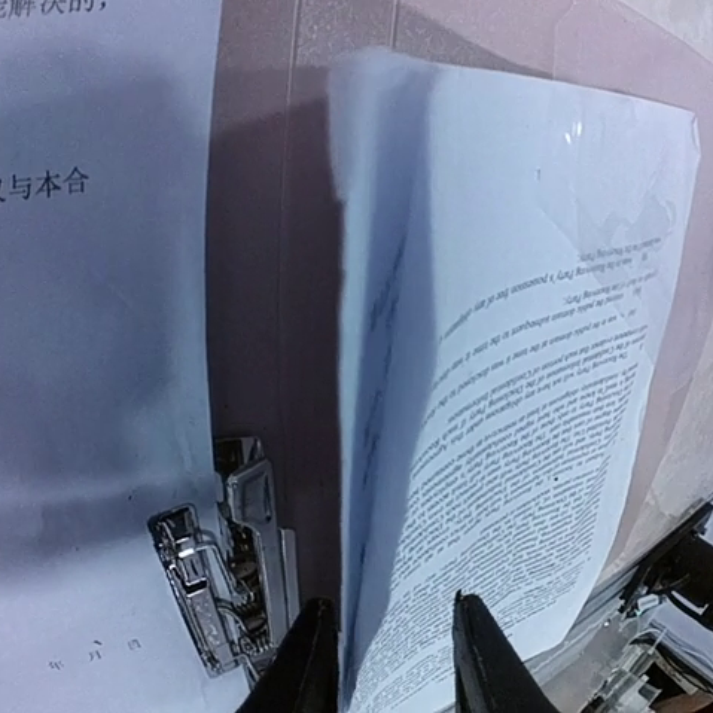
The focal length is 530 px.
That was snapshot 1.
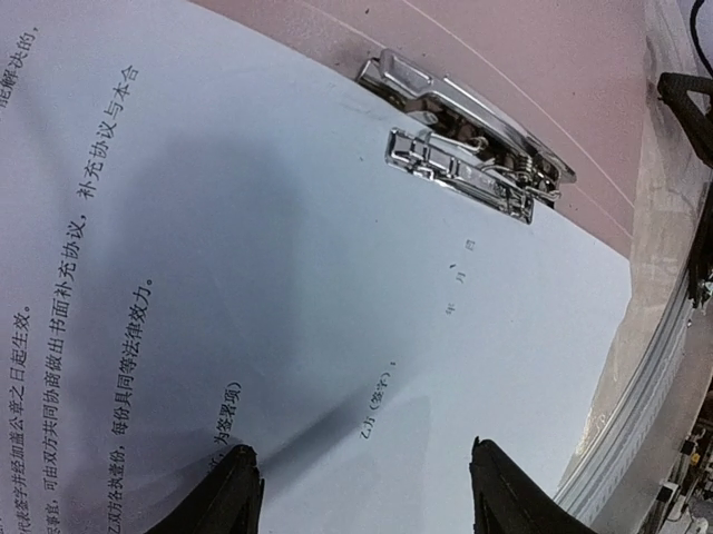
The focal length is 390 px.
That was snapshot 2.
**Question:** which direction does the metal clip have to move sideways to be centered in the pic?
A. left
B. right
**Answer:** A

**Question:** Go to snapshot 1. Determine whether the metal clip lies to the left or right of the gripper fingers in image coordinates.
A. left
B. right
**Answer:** A

